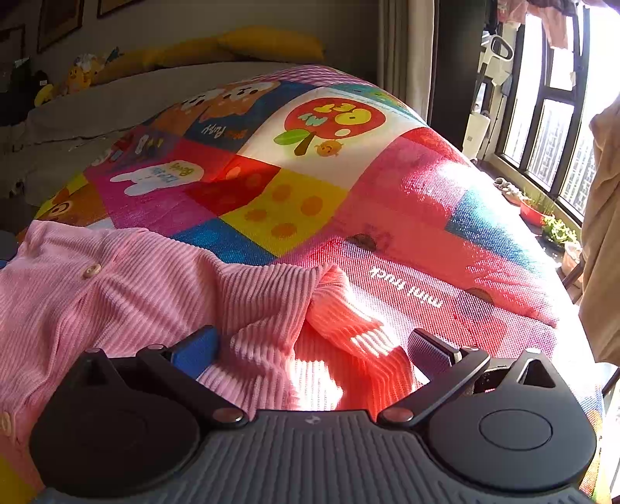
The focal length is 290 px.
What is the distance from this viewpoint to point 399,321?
183 mm

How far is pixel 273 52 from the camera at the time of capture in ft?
2.950

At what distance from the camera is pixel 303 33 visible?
0.976 m

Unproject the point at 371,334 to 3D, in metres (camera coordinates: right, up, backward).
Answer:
(0.031, -0.039, -0.150)

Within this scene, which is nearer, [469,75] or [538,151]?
[469,75]

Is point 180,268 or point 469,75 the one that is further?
point 469,75

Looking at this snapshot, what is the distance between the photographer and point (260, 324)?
130mm

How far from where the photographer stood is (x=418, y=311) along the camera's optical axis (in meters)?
0.186

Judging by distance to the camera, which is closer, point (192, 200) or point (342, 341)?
point (342, 341)

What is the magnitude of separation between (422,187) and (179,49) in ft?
4.388

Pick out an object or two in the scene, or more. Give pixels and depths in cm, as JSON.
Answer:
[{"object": "pink ribbed buttoned garment", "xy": [128, 287], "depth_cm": 13.1}, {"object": "pale button", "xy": [91, 270], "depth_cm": 13.8}, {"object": "grey sheet", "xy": [97, 101], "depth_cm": 107.6}, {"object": "colourful cartoon quilt", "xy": [310, 186], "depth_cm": 29.3}]

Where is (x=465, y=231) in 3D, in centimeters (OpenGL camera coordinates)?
(12.5, 2.5, -21.3)

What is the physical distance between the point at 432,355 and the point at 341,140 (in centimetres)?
26.9

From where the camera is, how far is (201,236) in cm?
25.8

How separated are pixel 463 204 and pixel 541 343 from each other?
13.6 cm

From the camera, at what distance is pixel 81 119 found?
1.107 metres

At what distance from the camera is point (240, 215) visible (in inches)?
11.48

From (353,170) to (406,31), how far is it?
0.753m
